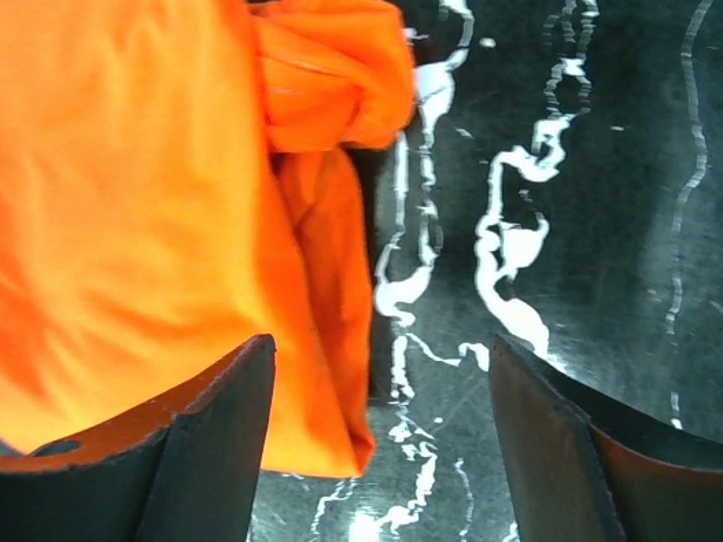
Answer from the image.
3D dist the spot at pixel <387, 36> to the spot at pixel <158, 401>	12 cm
3D dist the spot at pixel <272, 342> to the spot at pixel <154, 50>	9 cm
3D dist the spot at pixel <342, 128> to the spot at pixel <253, 213>	4 cm
the spot at pixel <158, 401> observed depth	10 cm
